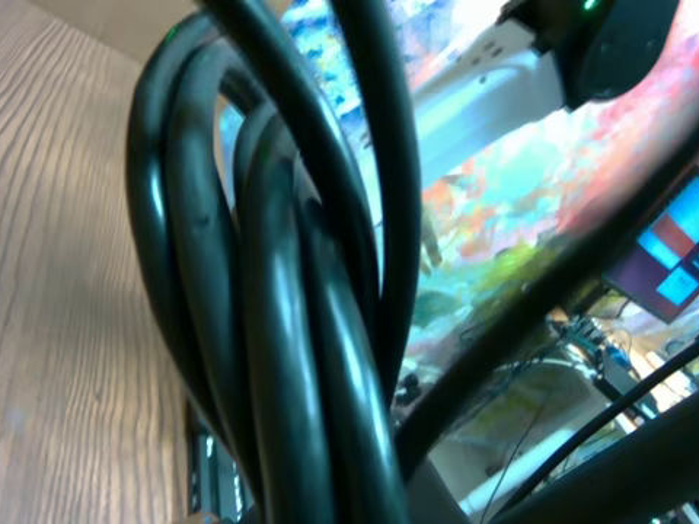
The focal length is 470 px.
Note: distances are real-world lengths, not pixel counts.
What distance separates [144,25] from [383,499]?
2.798 feet

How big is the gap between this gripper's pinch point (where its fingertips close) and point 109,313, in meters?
0.361

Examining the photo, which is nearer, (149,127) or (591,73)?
(149,127)

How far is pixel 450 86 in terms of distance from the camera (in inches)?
12.43

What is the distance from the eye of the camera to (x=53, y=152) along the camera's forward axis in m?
0.492

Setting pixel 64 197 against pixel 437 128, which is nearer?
pixel 437 128

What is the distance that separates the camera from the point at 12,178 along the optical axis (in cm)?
43.4

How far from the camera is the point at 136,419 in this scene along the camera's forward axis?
345 millimetres

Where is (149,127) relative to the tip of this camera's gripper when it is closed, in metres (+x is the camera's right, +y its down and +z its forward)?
(-0.038, -0.057, -0.011)

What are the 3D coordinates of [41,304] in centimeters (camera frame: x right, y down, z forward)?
(-23.1, 3.2, 36.2)

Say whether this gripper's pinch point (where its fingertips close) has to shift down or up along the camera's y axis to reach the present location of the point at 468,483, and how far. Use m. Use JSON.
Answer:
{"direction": "down", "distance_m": 0.842}

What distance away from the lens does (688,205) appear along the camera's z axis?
3.880 feet

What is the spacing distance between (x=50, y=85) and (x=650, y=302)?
1.484 m

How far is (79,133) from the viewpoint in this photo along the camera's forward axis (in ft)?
1.777

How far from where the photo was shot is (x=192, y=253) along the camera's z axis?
76 mm

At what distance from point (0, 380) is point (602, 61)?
43.5cm

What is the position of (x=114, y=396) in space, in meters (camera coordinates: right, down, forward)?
(-0.170, 0.097, 0.347)

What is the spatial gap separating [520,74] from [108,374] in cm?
35.9

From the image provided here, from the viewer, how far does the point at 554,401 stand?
1.497 meters

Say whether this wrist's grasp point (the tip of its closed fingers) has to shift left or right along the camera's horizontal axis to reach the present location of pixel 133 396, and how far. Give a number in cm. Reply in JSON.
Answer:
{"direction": "left", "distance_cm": 16.4}

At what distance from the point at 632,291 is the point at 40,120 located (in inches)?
55.23

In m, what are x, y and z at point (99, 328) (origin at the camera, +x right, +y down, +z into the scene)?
(-0.197, 0.053, 0.381)

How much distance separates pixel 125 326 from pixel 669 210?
4.230ft

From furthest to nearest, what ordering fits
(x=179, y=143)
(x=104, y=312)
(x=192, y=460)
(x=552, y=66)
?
(x=104, y=312) > (x=192, y=460) > (x=552, y=66) > (x=179, y=143)

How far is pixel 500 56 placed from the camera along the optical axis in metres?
0.309

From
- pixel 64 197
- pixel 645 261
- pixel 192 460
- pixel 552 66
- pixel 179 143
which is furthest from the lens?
pixel 645 261

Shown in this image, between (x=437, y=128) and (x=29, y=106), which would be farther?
(x=29, y=106)
